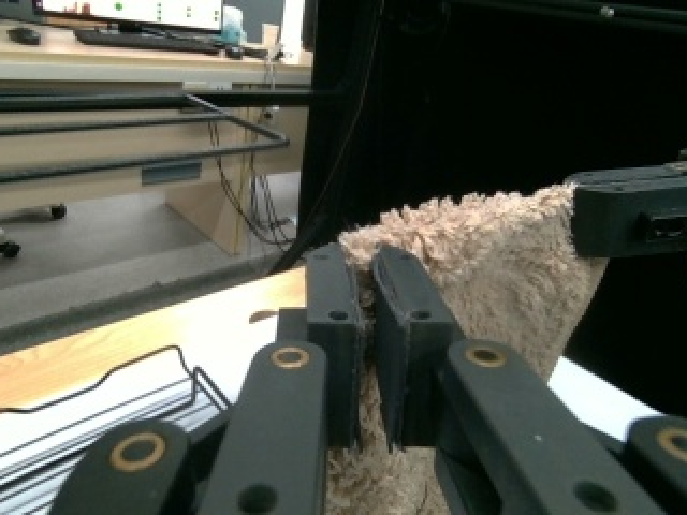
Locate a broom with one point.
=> There isn't a broom in this view.
Locate the towel with one point.
=> x=486, y=267
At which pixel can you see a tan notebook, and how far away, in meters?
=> I'd need a view that shows the tan notebook, and this one doesn't.
